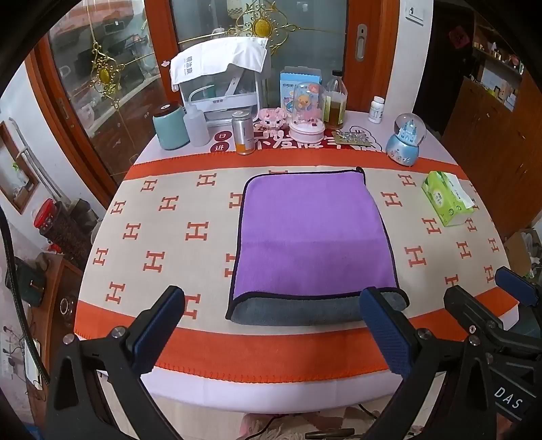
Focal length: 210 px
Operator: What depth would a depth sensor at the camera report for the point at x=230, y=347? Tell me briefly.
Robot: Depth: 11.0 inches.
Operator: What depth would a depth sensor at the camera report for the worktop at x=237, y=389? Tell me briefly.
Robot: Depth: 9.5 inches.
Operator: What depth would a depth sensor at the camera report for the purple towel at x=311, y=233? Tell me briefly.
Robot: Depth: 15.1 inches.
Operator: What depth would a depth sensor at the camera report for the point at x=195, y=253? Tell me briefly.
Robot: Depth: 14.7 inches.
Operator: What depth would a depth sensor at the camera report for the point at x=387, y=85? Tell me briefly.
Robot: Depth: 23.1 inches.
